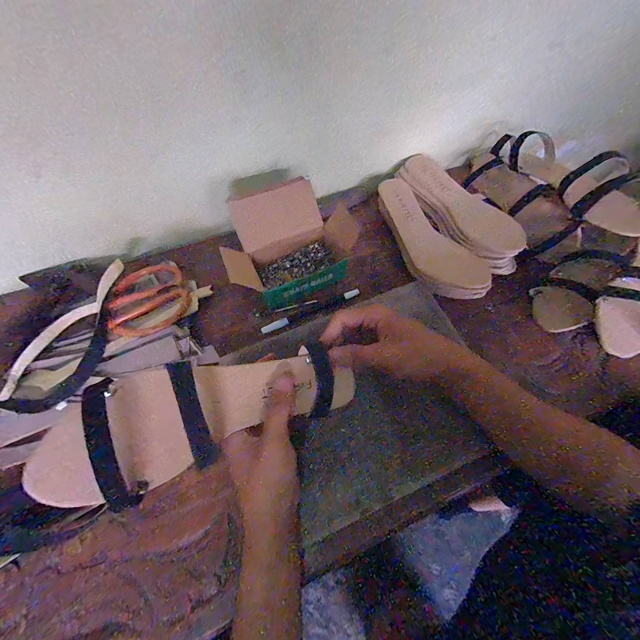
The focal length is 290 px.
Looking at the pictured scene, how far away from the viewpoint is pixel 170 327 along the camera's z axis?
35.4 cm

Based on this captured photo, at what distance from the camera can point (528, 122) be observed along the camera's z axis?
47.3 cm

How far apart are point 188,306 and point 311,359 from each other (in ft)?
0.631

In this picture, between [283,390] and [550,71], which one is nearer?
[283,390]

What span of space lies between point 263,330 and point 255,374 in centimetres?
12.9

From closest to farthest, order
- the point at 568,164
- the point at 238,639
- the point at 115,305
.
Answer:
1. the point at 238,639
2. the point at 115,305
3. the point at 568,164

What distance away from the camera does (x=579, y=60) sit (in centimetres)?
35.5

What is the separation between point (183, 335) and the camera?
1.172ft

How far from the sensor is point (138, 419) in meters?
0.216

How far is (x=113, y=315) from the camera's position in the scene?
1.160 feet

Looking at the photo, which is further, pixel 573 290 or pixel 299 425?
pixel 573 290

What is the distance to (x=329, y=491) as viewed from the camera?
296 millimetres

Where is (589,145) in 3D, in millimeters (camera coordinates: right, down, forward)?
(368, -239, 398)

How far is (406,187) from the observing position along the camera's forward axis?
0.466 m

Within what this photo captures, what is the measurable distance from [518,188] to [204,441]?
21.68 inches

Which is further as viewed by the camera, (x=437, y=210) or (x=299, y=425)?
(x=437, y=210)

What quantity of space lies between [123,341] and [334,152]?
16.57 inches

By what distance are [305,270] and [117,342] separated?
0.814ft

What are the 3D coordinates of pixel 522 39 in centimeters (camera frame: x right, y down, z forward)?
(28.6, -39.7, 41.2)

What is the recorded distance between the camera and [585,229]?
38.2cm

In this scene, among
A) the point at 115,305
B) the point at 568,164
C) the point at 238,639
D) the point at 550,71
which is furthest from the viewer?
the point at 568,164

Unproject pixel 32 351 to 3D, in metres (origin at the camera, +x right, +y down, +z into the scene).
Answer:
(-0.329, 0.036, 0.334)

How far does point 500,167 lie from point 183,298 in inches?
20.89
